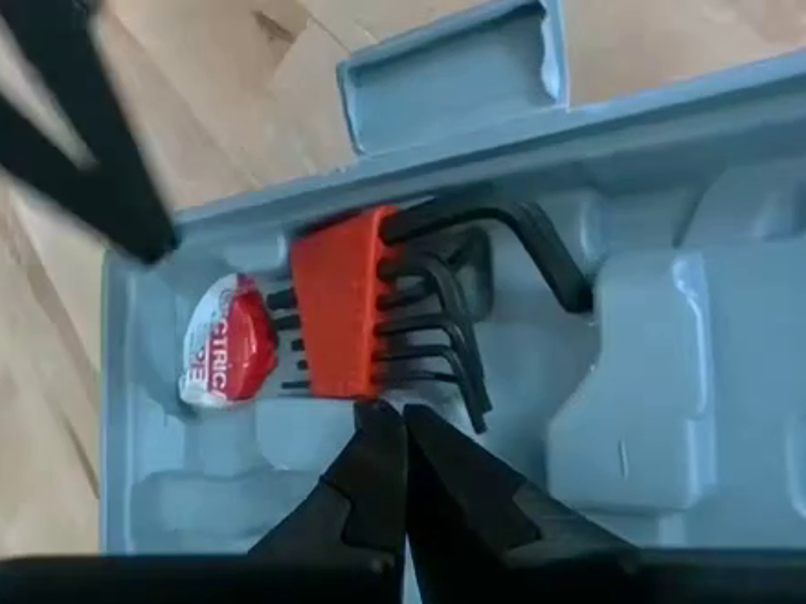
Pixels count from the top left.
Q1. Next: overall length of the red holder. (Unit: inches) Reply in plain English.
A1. About 1.4 in.

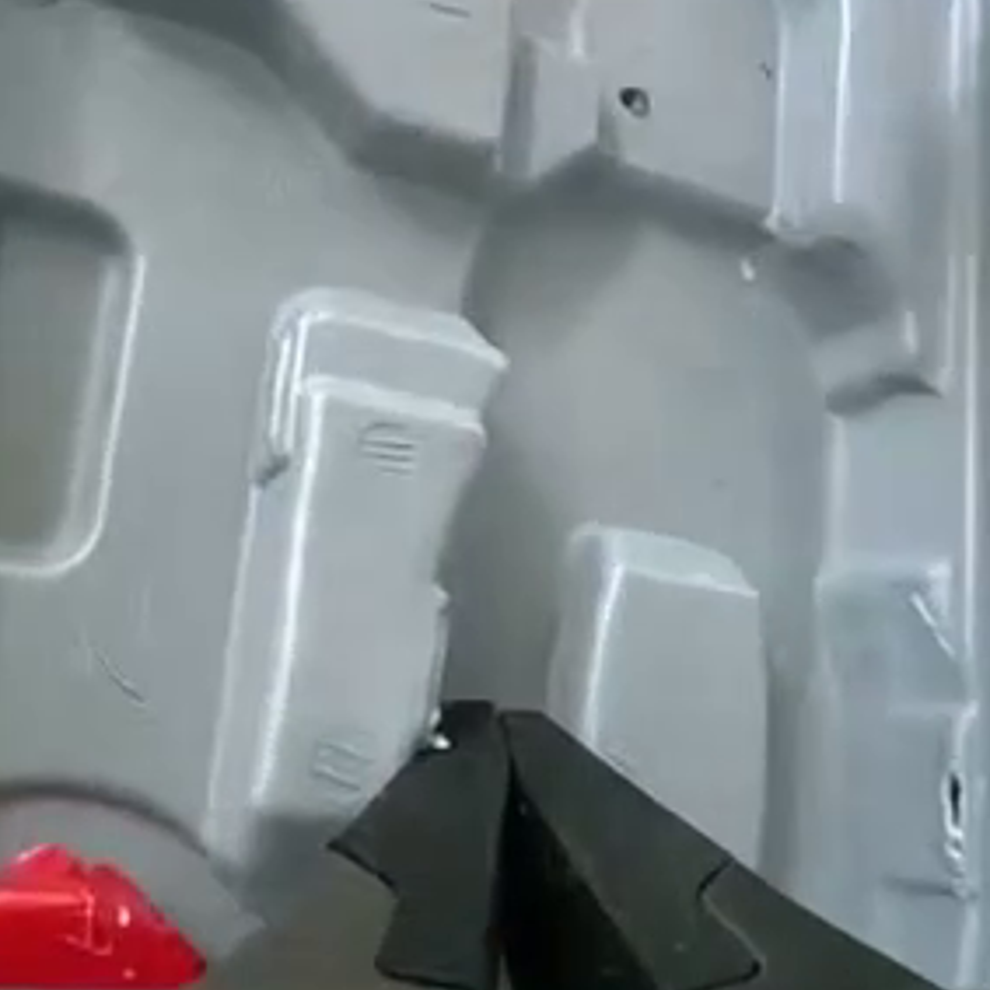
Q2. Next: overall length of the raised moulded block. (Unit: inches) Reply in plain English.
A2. About 1.9 in.

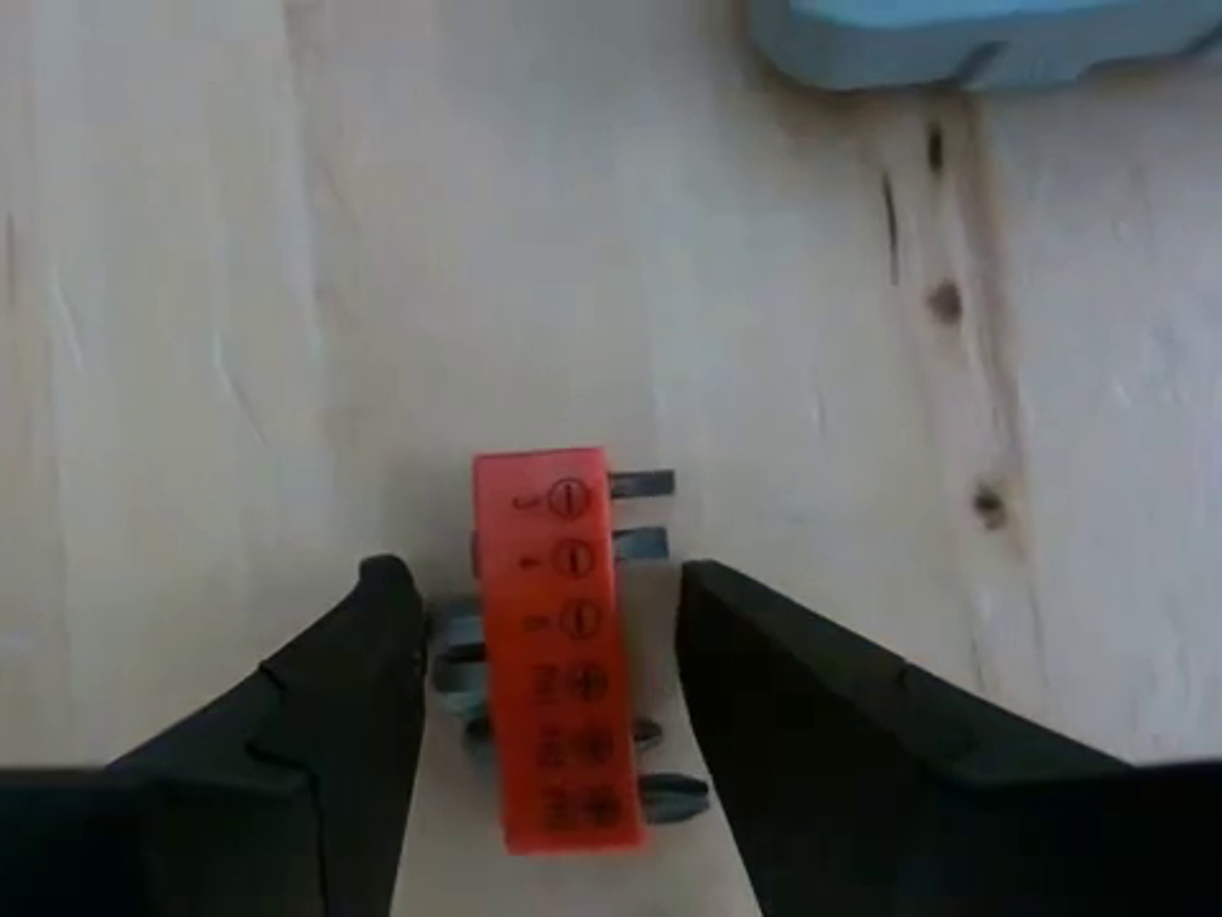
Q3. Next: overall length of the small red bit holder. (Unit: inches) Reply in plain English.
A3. About 1.8 in.

